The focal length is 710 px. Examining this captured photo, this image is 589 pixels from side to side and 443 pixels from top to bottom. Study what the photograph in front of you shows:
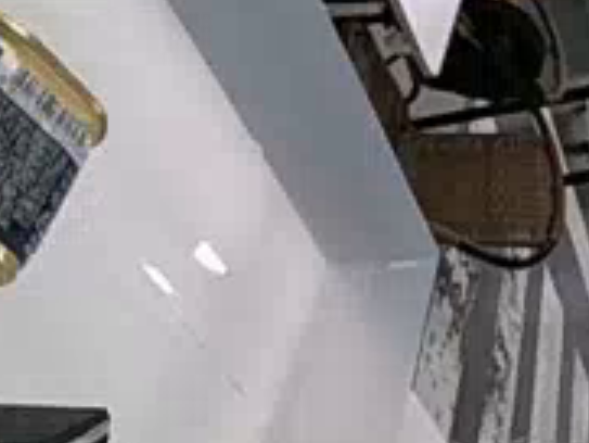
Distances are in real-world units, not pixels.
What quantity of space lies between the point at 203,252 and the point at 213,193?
3.5 cm

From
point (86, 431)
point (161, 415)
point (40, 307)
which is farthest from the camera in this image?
point (161, 415)

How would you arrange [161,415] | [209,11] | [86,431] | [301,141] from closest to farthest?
[86,431]
[161,415]
[209,11]
[301,141]

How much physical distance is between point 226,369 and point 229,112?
14.9cm

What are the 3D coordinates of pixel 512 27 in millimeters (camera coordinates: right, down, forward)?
(490, -439, 1517)

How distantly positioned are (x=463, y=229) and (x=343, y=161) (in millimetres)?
1200

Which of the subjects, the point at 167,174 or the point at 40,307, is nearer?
the point at 40,307

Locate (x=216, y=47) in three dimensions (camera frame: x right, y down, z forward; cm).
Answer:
(-4.2, -9.9, 40.9)

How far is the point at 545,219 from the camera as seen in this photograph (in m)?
1.527

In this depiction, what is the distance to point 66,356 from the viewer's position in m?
0.320

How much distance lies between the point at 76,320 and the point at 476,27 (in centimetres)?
139.3

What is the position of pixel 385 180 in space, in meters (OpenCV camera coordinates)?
(0.057, -0.025, 0.434)

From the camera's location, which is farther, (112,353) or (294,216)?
(294,216)

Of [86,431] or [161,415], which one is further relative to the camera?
[161,415]

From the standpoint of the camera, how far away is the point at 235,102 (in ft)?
1.417

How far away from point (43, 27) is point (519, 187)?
141.6 centimetres

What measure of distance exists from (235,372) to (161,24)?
19.5 centimetres

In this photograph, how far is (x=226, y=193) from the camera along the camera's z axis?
16.58 inches

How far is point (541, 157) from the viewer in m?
1.628

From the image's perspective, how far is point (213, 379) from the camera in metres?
0.393

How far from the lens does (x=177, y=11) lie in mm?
401

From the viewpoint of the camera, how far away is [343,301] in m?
0.470

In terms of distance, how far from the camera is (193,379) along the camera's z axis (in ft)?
1.247
